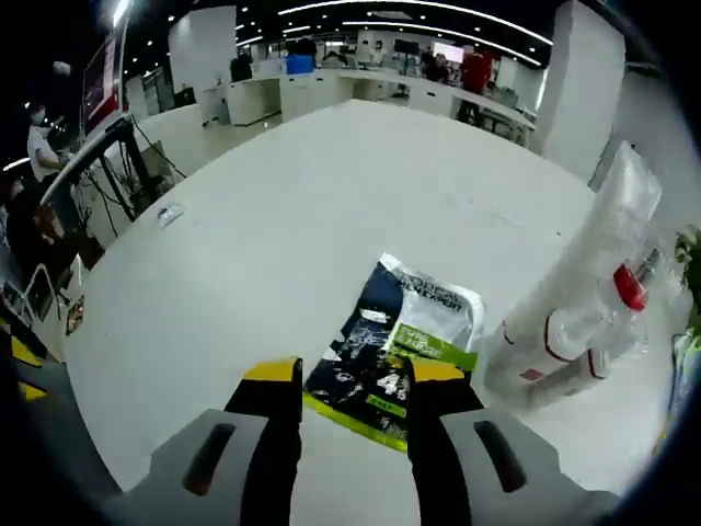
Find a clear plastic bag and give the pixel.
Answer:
[597,284]

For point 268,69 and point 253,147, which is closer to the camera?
point 253,147

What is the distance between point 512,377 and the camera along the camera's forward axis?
124mm

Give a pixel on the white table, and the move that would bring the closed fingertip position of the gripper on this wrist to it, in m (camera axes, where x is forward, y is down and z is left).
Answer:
(274,218), offset (0.150, -0.106, 0.110)

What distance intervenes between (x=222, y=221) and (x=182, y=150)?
176.7cm

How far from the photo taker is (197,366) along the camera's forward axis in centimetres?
15.4

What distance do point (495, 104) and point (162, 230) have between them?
10.041 feet

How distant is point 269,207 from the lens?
29.3 centimetres

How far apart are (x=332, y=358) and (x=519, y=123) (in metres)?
2.365

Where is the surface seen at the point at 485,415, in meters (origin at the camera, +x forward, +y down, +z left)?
(0.055, 0.053, -0.045)

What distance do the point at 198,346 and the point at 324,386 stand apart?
0.121m

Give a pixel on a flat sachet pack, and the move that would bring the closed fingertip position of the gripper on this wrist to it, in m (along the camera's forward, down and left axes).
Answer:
(397, 363), offset (0.039, 0.026, -0.023)

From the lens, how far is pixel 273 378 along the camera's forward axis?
84 millimetres

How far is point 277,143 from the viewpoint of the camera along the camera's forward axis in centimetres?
45.0

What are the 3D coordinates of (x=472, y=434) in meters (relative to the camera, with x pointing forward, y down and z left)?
(0.048, 0.053, -0.036)

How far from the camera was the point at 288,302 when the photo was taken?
0.665 ft

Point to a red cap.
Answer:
(629, 288)

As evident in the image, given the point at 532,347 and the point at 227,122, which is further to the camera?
the point at 227,122

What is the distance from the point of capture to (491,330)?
184 millimetres

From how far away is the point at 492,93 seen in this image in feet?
8.297

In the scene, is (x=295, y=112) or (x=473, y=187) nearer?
(x=473, y=187)
